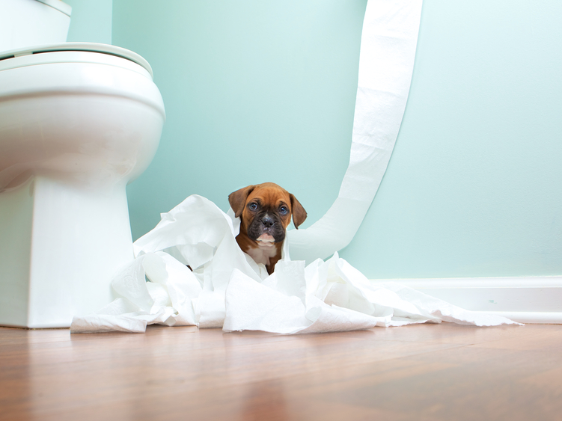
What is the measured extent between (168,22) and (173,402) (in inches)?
70.6

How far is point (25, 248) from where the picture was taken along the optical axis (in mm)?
1016

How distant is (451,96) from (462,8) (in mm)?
224

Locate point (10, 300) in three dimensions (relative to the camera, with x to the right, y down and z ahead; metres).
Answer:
(-0.57, 0.19, 1.01)

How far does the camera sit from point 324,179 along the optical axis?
1.39 m

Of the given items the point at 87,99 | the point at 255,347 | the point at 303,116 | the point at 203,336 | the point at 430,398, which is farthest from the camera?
the point at 303,116

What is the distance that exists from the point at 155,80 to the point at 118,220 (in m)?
0.96

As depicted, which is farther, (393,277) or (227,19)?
(227,19)

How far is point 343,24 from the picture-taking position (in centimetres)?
139

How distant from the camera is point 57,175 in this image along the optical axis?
1.06 metres

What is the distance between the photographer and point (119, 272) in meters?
1.09

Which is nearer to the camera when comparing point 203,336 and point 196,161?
point 203,336

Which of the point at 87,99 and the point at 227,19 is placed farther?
the point at 227,19

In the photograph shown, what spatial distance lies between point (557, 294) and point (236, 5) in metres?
1.33

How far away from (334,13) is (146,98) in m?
0.66

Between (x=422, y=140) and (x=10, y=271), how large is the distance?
102 cm

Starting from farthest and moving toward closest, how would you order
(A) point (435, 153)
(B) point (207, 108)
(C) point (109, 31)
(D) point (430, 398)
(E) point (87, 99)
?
(C) point (109, 31), (B) point (207, 108), (A) point (435, 153), (E) point (87, 99), (D) point (430, 398)

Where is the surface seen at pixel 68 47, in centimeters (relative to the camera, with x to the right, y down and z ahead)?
(-45, -35, 102)

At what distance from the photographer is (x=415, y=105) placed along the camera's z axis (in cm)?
125

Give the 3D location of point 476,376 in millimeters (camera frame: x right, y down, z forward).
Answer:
(185, 157, 452)

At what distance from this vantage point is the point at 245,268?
117cm

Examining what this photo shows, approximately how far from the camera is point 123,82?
1021 millimetres

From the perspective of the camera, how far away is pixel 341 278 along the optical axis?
1.04 meters
